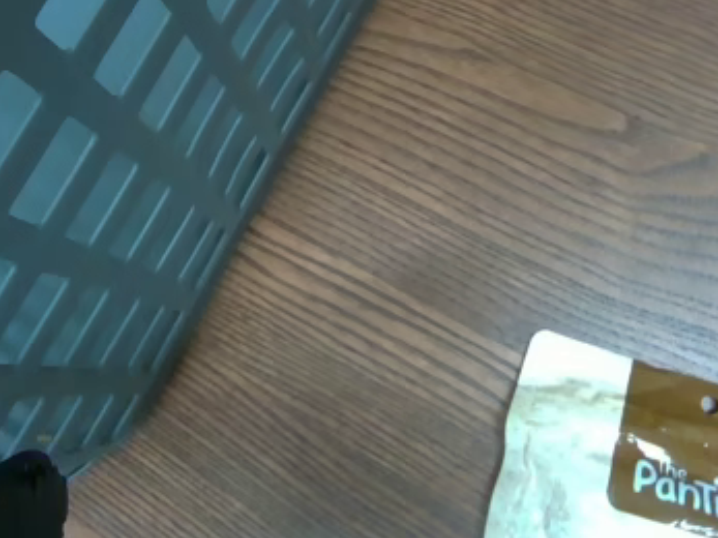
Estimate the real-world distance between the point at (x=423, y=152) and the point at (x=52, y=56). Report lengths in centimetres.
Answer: 20.3
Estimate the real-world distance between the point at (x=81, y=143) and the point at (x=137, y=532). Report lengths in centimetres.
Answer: 21.1
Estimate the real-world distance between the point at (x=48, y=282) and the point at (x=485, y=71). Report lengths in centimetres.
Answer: 22.6
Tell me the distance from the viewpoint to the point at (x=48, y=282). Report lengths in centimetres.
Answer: 17.9
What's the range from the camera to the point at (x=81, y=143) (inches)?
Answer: 6.5
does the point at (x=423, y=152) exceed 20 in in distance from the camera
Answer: nope
